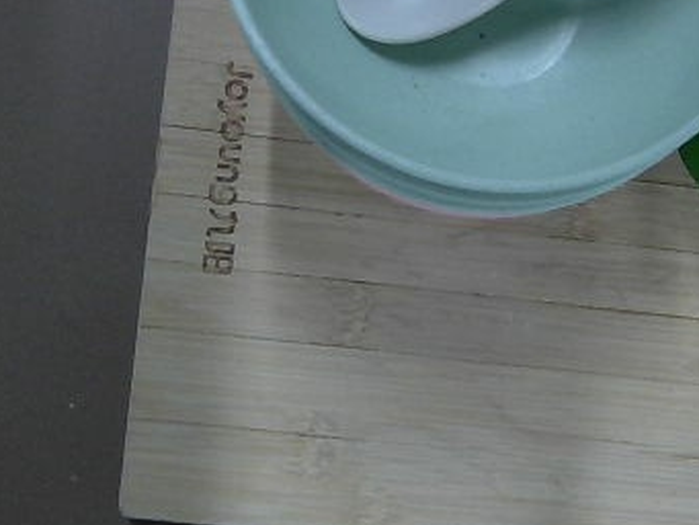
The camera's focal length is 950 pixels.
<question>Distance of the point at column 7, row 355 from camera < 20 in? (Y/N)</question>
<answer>Y</answer>
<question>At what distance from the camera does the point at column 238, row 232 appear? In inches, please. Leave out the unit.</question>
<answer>12.8</answer>
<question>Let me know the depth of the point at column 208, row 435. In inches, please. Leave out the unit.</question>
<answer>12.9</answer>
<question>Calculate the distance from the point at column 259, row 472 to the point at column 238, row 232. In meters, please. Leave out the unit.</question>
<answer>0.081</answer>
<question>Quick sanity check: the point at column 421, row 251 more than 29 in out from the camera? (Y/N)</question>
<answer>N</answer>
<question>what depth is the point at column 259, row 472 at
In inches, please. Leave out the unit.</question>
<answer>12.8</answer>
